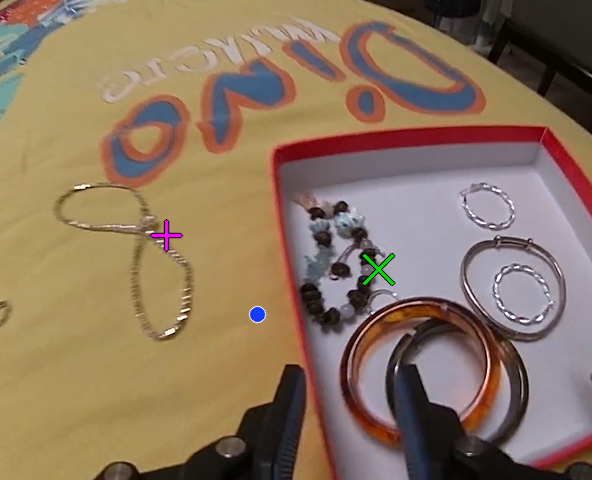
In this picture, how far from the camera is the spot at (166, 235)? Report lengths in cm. 23.6
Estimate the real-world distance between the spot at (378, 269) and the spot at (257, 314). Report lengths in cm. 7.4
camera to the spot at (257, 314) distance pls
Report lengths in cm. 20.0
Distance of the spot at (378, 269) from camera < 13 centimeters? no
